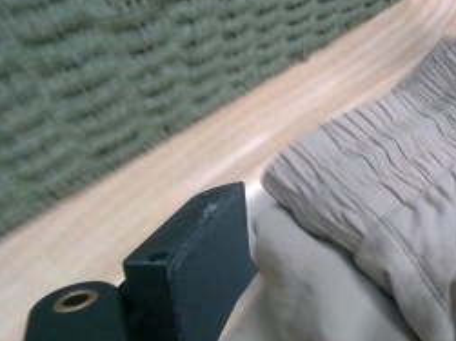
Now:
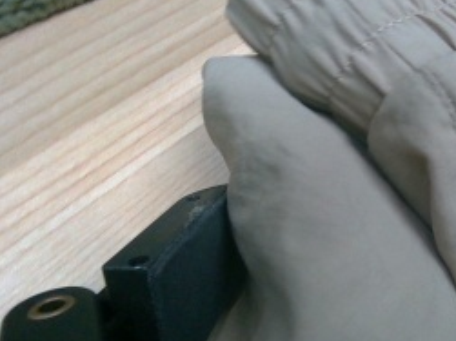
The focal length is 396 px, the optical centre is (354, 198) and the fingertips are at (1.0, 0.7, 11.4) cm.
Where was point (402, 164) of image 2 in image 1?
[377, 271]
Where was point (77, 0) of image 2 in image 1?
[137, 151]
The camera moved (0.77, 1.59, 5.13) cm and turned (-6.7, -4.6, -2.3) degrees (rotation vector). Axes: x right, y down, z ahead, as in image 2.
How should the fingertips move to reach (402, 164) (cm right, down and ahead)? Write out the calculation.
Match in image 1: (377, 271)
Lens distortion: small
With the camera's turn undone = (377, 271) rotated by (6.7, 4.6, 2.3) degrees = (407, 226)
Parallax in y = 226 - 164 = 62 px
Pixels from centre = 226 - 198 = 28 px
Depth = (focal length * move down - pixels from centre * move ahead) / parallax = (396 * 1.59 - 28 * 5.13) / 62 = (629.64 - 143.64) / 62 = 486 / 62 = 7.8 cm
Right of the camera = (x - centre x) * depth / focal length = (402 - 354) * 7.8 / 396 = 0.9 cm
Down from the camera = (y - centre y) * depth / focal length = (164 - 198) * 7.8 / 396 = -0.7 cm
From the fingertips = (right, down, depth) - fingertips = (0.9, -0.7, 7.8) - (1.0, 0.7, 11.4) = (-0.1, -1.4, -3.6) cm
Between the fingers? no
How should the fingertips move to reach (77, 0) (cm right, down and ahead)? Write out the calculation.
Match in image 1: (137, 151)
Lens distortion: small
With the camera's turn undone = (137, 151) rotated by (6.7, 4.6, 2.3) degrees = (175, 98)
Parallax in x = 175 - 77 = 98 px
Pixels from centre = 175 - 354 = -179 px
Depth = (focal length * move right - pixels from centre * move ahead) / parallax = (396 * 0.77 - (-179) * 5.13) / 98 = (304.92 - (-918.27)) / 98 = 1223.19 / 98 = 12.5 cm
Right of the camera ≈ -8.9 cm
Down from the camera ≈ -6.4 cm
From the fingertips = (right, down, depth) - fingertips = (-8.9, -6.4, 12.5) - (1.0, 0.7, 11.4) = (-9.9, -7.1, 1.1) cm
Between the fingers? no
